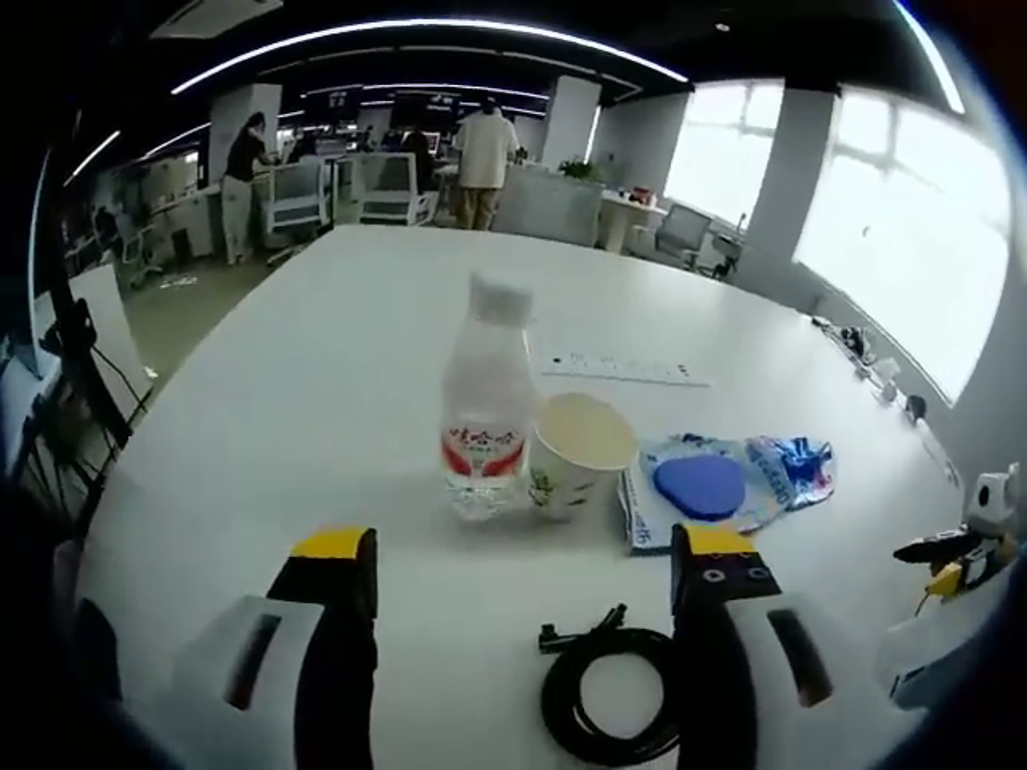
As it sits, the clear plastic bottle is 0.170 m tall.
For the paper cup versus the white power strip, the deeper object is the white power strip.
